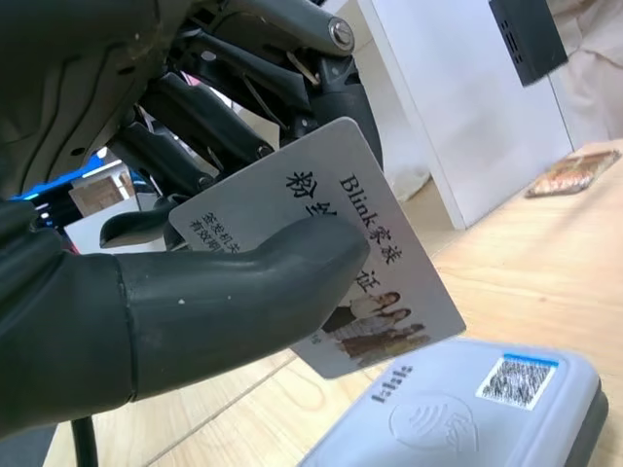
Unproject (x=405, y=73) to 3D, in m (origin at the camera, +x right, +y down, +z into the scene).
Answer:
(0.080, -0.136, 0.354)

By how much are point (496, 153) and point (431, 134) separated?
0.081 meters

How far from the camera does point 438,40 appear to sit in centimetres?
36.9

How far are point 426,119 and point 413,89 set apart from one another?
2.8cm

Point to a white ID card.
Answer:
(399, 282)

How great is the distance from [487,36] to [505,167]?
12.6 cm

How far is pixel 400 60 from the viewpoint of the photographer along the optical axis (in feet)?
1.155

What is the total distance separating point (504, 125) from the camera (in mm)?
402

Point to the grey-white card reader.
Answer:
(468,413)

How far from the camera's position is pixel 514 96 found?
16.06 inches

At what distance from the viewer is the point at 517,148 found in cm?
40.9

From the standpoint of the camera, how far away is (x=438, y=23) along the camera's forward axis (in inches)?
14.53

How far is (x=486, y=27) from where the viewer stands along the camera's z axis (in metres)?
0.392

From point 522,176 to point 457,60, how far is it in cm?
13.2

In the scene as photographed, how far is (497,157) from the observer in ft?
1.305

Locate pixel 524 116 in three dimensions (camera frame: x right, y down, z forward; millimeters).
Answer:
(214, -118, 413)
